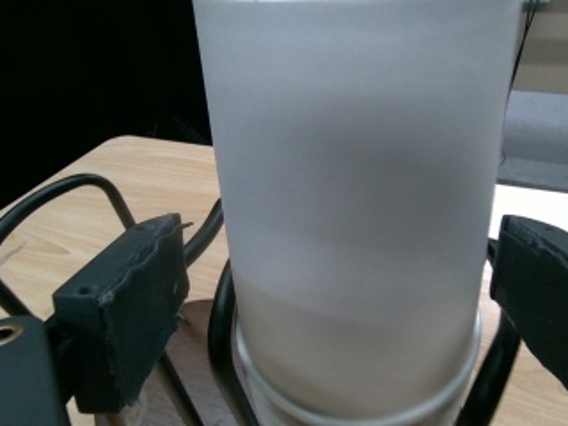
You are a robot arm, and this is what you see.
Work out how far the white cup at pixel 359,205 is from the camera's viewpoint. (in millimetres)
Roughly 56 millimetres.
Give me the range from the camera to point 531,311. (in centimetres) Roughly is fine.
Roughly 7 centimetres from the viewpoint.
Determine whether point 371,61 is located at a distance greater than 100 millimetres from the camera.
No.
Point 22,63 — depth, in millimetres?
Roughly 1045 millimetres from the viewpoint.
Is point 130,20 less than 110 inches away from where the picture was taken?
Yes.
